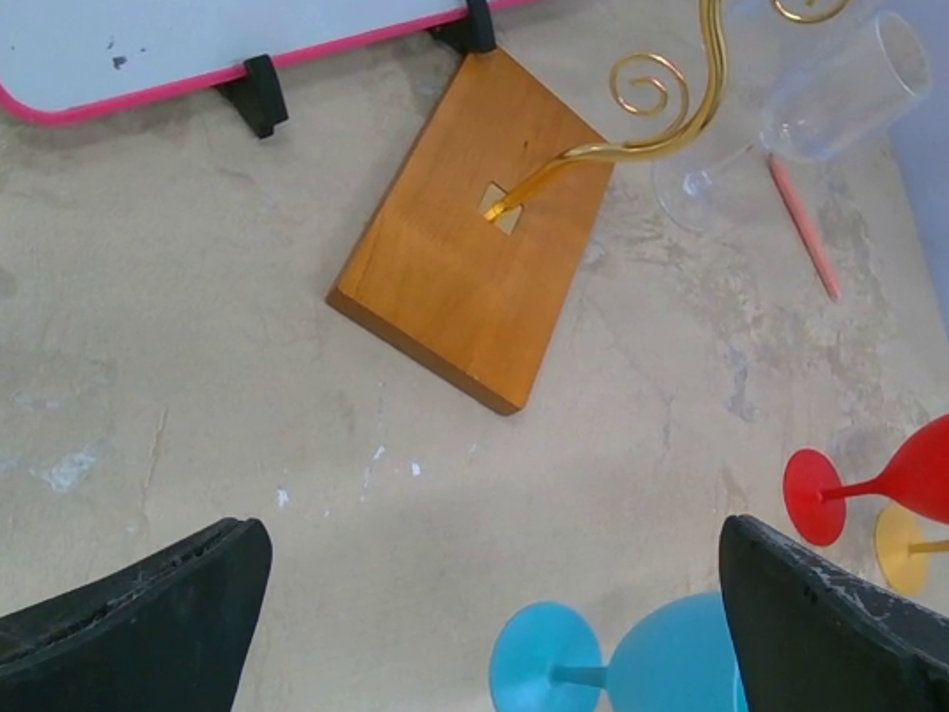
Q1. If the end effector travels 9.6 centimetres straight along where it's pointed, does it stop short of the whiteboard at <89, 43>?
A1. Yes.

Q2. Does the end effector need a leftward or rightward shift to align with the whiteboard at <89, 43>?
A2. Left.

